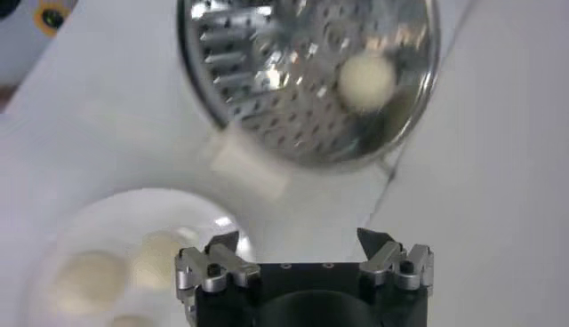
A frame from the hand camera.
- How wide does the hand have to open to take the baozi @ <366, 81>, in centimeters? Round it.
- 7 centimeters
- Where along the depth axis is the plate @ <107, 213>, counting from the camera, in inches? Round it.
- 16 inches
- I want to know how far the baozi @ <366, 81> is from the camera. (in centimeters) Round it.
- 35 centimeters
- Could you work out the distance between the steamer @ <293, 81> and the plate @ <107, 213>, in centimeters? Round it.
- 30 centimeters
